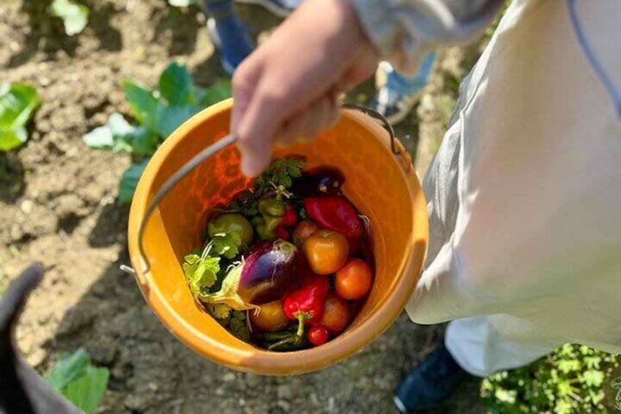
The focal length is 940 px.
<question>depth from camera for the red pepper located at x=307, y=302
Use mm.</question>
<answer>~1076 millimeters</answer>
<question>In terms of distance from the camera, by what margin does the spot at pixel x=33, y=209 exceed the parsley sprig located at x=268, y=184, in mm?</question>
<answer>~411 millimeters</answer>
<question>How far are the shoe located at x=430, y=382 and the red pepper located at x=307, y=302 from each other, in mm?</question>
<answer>~396 millimeters</answer>
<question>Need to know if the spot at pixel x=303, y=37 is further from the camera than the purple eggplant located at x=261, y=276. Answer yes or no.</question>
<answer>no</answer>
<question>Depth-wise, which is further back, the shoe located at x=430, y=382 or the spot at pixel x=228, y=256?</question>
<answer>the shoe located at x=430, y=382</answer>
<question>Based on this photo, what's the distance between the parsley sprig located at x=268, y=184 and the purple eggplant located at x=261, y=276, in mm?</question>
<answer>~128 millimeters</answer>
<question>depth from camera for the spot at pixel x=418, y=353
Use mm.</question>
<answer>~1471 millimeters</answer>
